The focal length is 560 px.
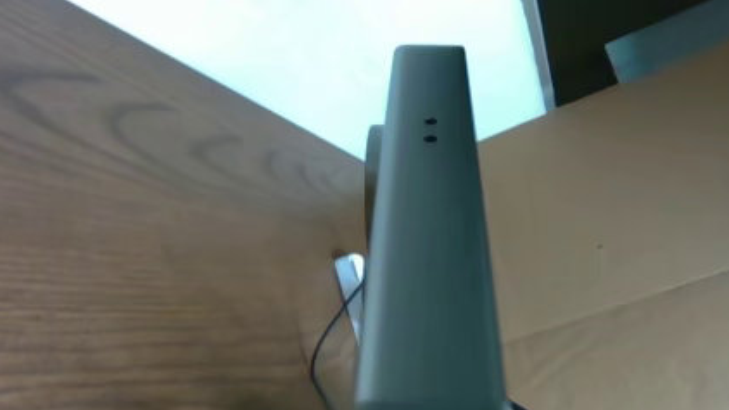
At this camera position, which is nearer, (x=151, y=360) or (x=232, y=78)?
(x=151, y=360)

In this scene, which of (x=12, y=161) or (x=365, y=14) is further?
(x=365, y=14)

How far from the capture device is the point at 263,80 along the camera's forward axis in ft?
2.343

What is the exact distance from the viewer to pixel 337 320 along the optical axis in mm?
742

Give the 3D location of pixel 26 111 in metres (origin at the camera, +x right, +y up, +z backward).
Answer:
(-0.229, 0.063, -0.420)

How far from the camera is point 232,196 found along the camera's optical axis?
0.624m

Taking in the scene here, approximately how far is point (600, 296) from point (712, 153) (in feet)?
1.085

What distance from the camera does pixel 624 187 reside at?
3.288ft

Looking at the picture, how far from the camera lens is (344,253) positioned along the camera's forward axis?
849 mm

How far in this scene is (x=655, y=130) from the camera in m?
0.990

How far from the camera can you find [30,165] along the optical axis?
0.405 metres

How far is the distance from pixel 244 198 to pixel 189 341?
0.681 ft

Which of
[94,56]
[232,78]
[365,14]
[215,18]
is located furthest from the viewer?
[232,78]

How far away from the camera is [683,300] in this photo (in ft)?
3.078

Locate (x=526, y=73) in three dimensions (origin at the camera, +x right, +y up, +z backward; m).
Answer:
(0.269, 0.218, -0.915)

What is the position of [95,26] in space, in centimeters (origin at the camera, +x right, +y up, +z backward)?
(-22.8, 15.2, -52.3)

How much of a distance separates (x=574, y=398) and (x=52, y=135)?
0.918 m

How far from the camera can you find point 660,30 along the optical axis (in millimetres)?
1044

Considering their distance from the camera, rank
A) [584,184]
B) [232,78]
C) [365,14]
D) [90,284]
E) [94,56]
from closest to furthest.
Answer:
[90,284]
[94,56]
[365,14]
[232,78]
[584,184]

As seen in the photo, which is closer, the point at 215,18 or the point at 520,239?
the point at 215,18

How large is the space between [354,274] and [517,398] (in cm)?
47.0

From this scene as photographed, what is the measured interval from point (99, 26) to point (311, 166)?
0.380m

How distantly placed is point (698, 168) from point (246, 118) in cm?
78.4
